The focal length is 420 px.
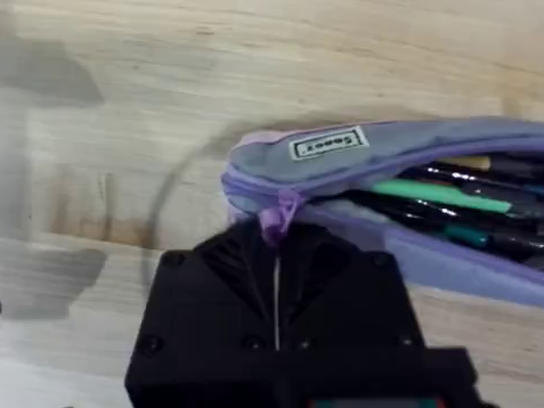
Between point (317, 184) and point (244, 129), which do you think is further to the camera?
point (244, 129)

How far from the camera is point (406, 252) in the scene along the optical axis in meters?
0.216

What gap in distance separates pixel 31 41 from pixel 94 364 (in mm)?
218

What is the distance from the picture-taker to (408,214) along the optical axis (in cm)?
23.6

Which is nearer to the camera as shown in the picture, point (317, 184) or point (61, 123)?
point (317, 184)

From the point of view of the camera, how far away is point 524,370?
0.912 feet

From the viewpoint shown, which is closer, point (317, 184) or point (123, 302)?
point (317, 184)

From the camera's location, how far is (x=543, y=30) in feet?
0.869

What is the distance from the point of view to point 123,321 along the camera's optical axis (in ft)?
0.920

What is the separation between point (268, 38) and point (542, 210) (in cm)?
19.3

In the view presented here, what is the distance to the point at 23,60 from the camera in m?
0.272

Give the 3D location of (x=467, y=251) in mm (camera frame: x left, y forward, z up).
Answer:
(-101, 216, -25)

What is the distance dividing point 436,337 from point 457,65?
179 mm

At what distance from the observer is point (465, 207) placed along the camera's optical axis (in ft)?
0.772

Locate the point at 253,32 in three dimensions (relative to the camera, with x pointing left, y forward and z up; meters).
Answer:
(0.012, 0.268, 0.111)

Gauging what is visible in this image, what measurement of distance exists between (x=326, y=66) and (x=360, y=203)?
3.80 inches

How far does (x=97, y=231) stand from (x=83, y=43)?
4.86 inches

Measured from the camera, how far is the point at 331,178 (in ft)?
0.676

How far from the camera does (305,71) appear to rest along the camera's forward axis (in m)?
0.269

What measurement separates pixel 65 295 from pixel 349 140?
0.211 meters

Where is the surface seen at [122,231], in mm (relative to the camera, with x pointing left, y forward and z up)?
(99, 277, -19)
